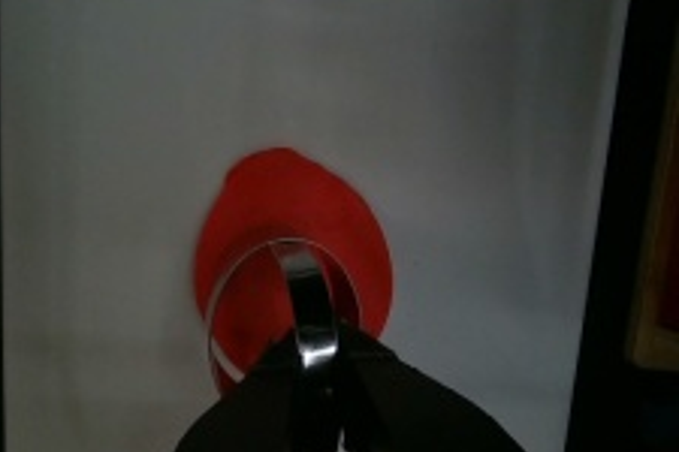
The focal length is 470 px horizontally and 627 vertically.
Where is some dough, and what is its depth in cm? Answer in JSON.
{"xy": [276, 215], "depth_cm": 22.5}
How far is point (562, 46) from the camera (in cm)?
24.5
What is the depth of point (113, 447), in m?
0.230
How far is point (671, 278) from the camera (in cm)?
23.4
